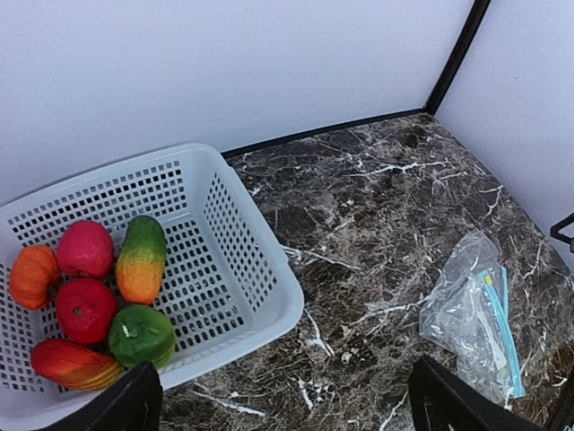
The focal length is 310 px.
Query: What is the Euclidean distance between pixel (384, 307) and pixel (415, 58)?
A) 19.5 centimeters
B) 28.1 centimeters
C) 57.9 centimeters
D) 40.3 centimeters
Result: C
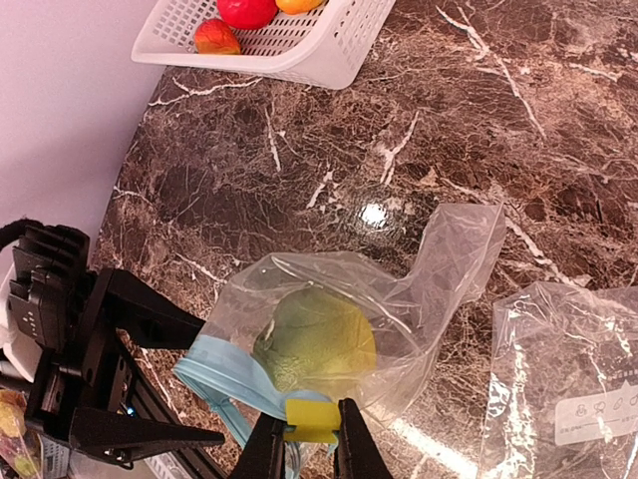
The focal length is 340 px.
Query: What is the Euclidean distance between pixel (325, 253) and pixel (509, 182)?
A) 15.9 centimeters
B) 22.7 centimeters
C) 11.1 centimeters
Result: A
